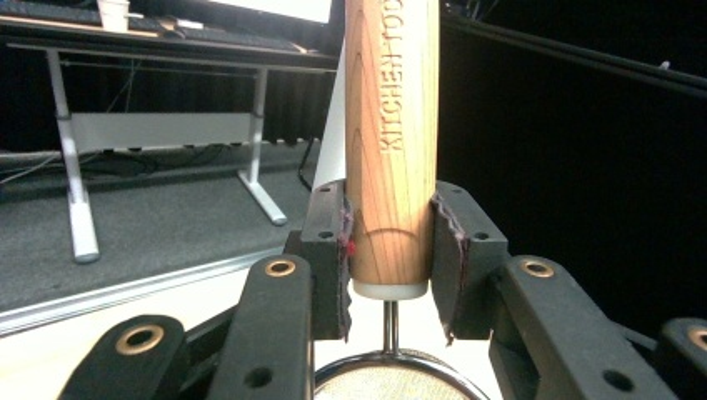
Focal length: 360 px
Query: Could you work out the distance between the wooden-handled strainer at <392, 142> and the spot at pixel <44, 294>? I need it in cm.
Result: 133.7
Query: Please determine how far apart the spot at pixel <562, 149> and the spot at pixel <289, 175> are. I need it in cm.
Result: 132.5
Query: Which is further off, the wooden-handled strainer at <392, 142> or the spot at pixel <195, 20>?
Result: spot at pixel <195, 20>
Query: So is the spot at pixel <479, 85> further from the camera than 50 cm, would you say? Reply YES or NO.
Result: YES
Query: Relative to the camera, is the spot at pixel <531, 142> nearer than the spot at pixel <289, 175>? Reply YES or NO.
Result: YES
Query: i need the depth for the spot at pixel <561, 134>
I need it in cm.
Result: 101.4
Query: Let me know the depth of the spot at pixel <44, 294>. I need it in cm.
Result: 103.6
